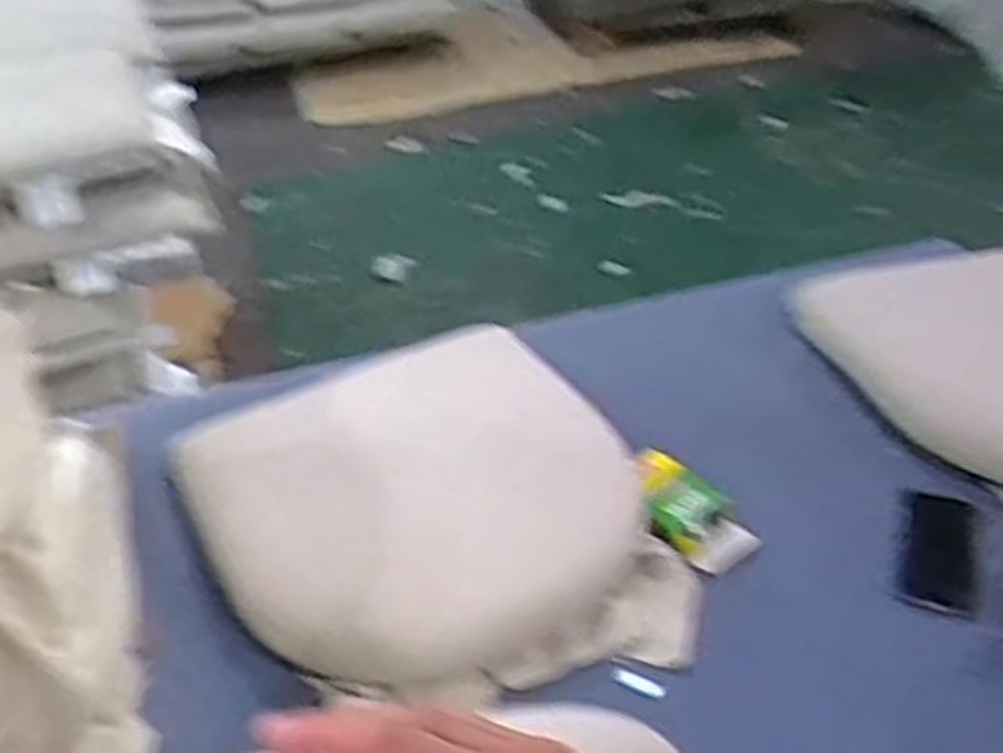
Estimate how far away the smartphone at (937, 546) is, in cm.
99.9
